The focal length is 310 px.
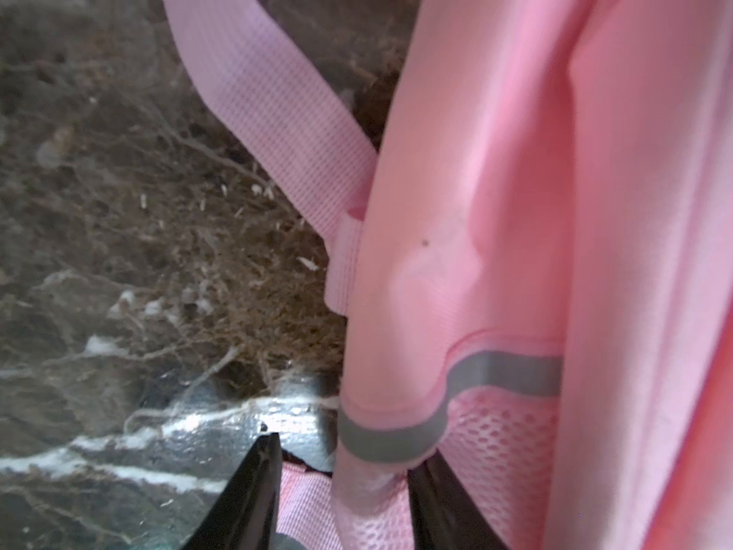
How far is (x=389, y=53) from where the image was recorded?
8.9 cm

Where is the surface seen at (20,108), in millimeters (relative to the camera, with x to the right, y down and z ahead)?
(-88, -40, 71)

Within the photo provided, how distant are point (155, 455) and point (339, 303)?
82mm

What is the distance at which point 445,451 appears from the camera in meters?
0.10

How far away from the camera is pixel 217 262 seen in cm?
9.2

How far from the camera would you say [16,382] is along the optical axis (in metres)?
0.08

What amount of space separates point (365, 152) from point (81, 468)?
0.13 m

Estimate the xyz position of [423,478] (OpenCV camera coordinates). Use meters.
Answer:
(0.014, 0.047, 0.077)

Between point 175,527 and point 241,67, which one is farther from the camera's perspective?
point 175,527

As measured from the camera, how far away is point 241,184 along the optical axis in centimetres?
8.8

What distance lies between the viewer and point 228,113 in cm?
7.9

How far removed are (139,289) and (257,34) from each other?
0.244 ft

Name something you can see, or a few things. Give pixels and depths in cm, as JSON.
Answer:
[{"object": "pink strap", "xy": [276, 119], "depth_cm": 8.0}]

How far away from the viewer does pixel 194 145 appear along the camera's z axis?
0.08 meters

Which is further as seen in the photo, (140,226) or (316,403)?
(316,403)

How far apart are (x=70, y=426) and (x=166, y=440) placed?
2.9 centimetres

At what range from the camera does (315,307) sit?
105 millimetres
